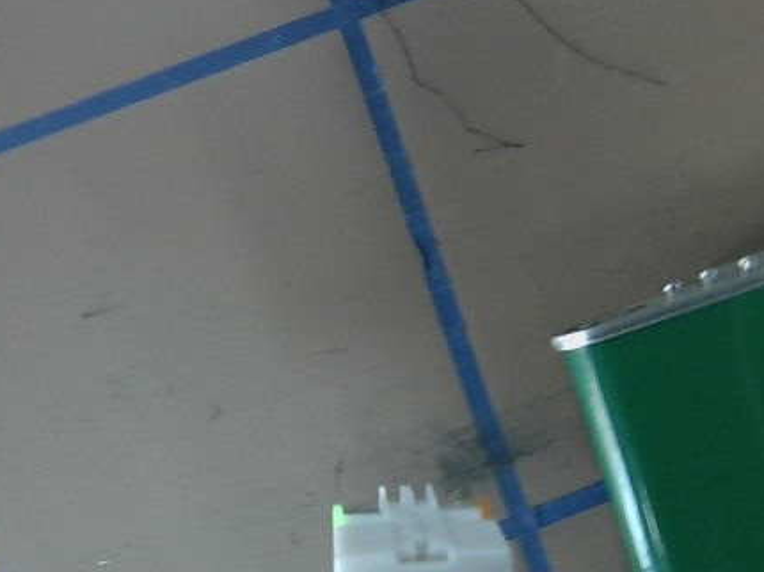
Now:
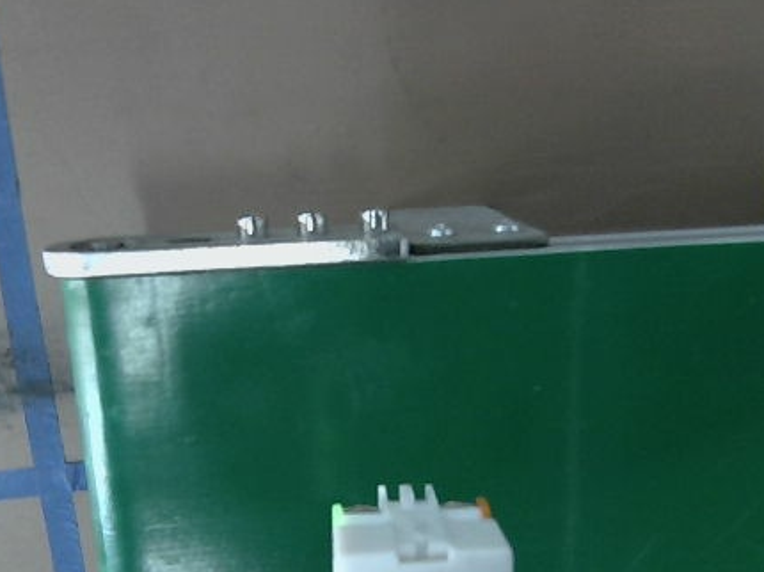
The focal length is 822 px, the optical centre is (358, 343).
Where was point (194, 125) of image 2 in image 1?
[568, 253]
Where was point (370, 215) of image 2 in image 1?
[702, 278]
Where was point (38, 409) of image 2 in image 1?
[504, 473]
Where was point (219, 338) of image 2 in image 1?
[682, 361]
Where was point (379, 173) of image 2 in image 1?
[696, 250]
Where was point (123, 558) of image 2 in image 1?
[653, 525]
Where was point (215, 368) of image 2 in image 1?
[684, 381]
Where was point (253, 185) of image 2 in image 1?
[614, 281]
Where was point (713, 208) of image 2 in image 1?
out of view
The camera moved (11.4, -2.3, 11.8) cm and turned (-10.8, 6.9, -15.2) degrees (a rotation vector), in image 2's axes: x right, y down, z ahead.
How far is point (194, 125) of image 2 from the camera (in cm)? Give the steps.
Match in image 1: (568, 253)
Lens distortion: small
With the camera's turn undone = (568, 253) rotated by (10.8, -6.9, 15.2) degrees = (508, 144)
Shift in x = 508 - 194 = 314 px
Pixels from centre = 508 - 358 = 150 px
Depth = (focal length * move right - pixels from centre * move ahead) / shift = (822 * 11.4 - 150 * 11.8) / 314 = (9370.8 - 1770) / 314 = 7600.8 / 314 = 24.2 cm
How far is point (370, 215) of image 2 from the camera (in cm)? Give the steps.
Match in image 1: (702, 278)
Lens distortion: small
With the camera's turn undone = (702, 278) rotated by (10.8, -6.9, 15.2) degrees = (623, 205)
Shift in x = 623 - 370 = 253 px
Pixels from centre = 623 - 358 = 265 px
Depth = (focal length * move right - pixels from centre * move ahead) / shift = (822 * 11.4 - 265 * 11.8) / 253 = (9370.8 - 3127) / 253 = 6243.8 / 253 = 24.7 cm
